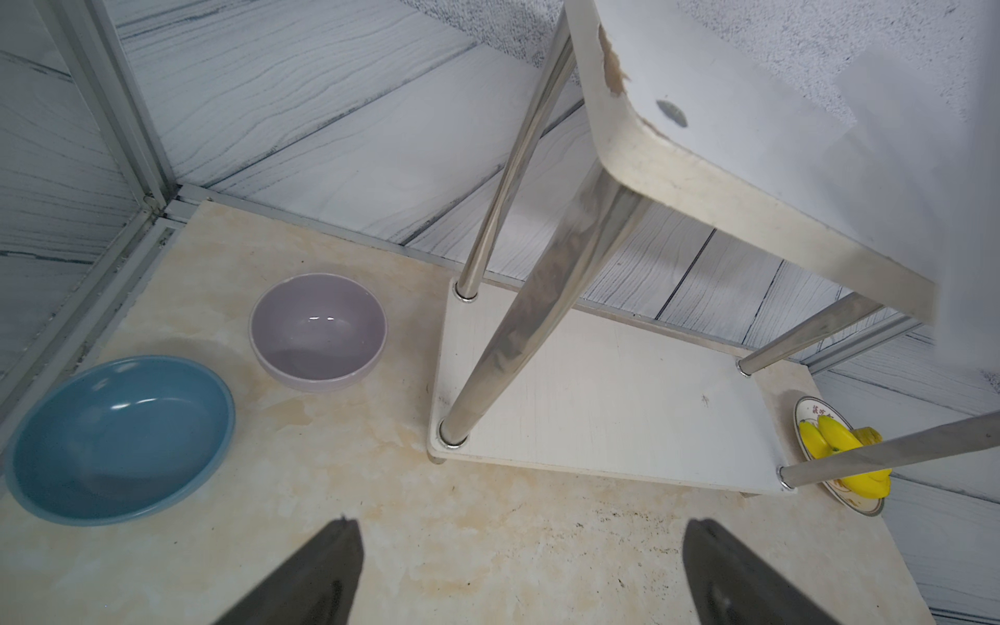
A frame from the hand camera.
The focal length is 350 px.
For alignment with the lilac bowl at pixel (318, 329), is a rightward move of the end effector required? Answer in JSON.
=> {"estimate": false}
Relative to my fingertips, how far to the side is the blue bowl at pixel (119, 437) (cm)? Answer in JSON. Use signs: + is right.
=> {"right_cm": -30.6}
i need the depth for the blue bowl at pixel (119, 437)
Give it in cm. Answer in JSON.
=> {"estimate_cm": 27.1}
The lilac bowl at pixel (318, 329) — depth (cm)? Answer in JSON.
=> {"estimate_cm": 36.2}
